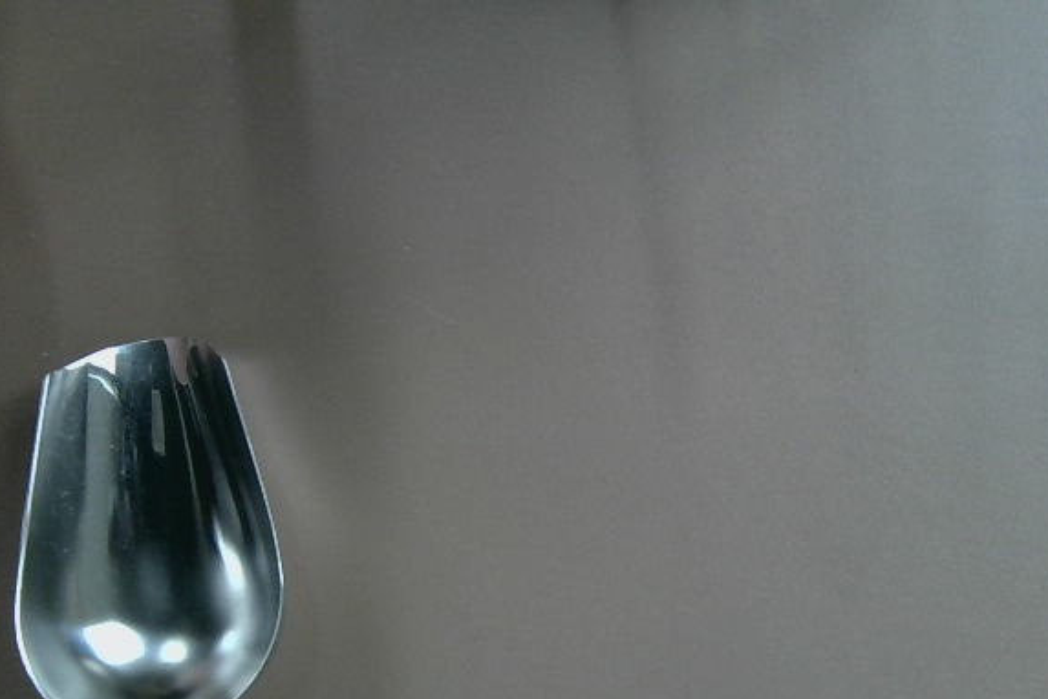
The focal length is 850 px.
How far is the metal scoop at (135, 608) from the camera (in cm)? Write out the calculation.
Actual size ≈ 9.3 cm
Edge pixels: (15, 608), (280, 608)
Apparent size = 280 − 15 = 265 px
Distance = focal length × actual size / apparent size = 850 × 9.3 / 265 = 29.8 cm
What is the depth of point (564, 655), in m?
0.342
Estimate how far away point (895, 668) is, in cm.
34.2
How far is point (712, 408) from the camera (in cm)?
33.7
